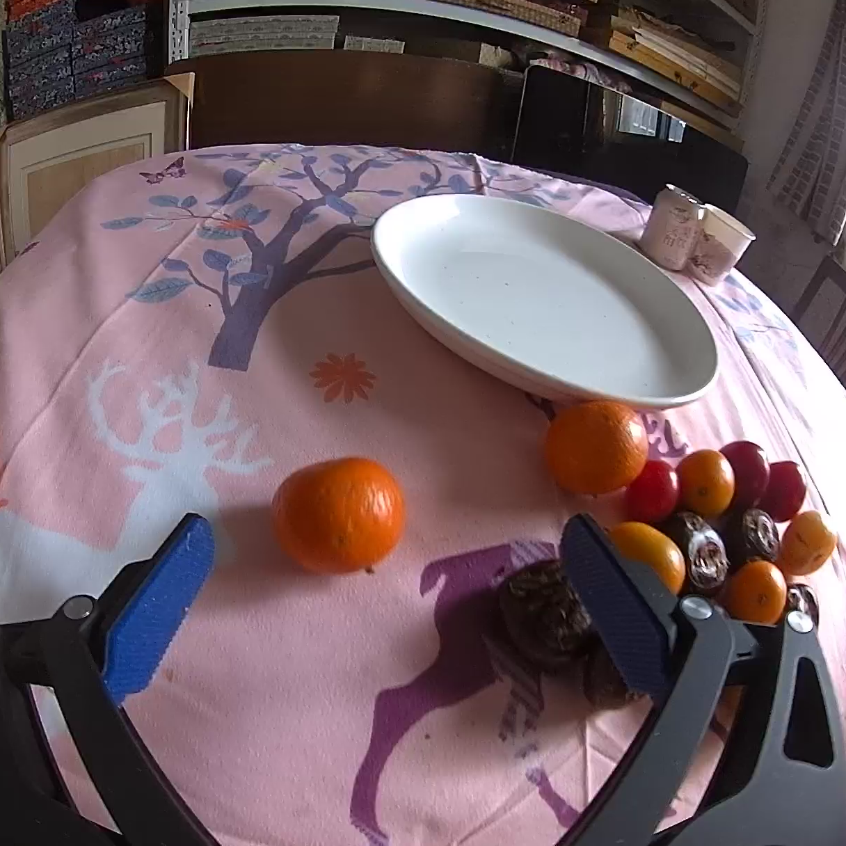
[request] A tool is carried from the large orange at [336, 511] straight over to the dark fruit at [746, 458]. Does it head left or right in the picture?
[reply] right
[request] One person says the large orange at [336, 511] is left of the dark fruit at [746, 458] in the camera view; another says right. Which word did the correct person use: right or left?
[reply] left
